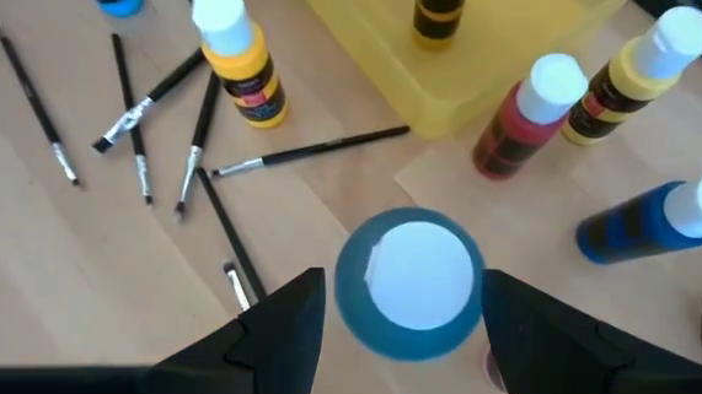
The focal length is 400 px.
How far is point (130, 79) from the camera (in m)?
0.295
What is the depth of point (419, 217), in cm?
10.8
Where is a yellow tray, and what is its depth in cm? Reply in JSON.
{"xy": [441, 86], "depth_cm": 29.3}
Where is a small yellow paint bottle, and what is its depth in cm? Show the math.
Pixel: (644, 69)
Endpoints: (618, 55), (654, 98)
Span in pixels = sqrt((654 - 618)^2 + (98 - 55)^2) = 56 px
Actual span: about 3.1 cm
Depth = focal length * actual span / span in pixels = 400 * 3.1 / 56 = 22.1 cm
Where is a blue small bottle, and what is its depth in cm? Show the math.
Pixel: (669, 221)
Endpoints: (660, 185), (675, 251)
Span in pixels = sqrt((675 - 660)^2 + (251 - 185)^2) = 68 px
Actual span: about 3.3 cm
Depth = focal length * actual span / span in pixels = 400 * 3.3 / 68 = 19.4 cm
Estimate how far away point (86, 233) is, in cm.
26.7
